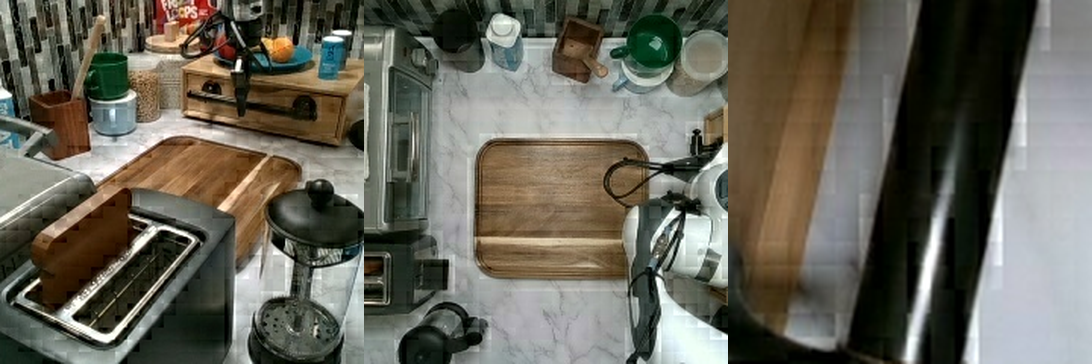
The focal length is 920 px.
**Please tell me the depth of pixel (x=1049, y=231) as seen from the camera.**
Somewhere near 253 millimeters.

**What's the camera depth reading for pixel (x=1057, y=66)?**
The camera is 255 millimeters from pixel (x=1057, y=66).

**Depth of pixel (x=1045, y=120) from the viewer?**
255 millimeters or so.

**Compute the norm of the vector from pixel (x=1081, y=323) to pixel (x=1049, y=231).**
They're about 26 millimeters apart.

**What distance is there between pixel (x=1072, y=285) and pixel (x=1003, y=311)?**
roughly 20 millimeters

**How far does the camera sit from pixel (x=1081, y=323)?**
About 251 millimeters.

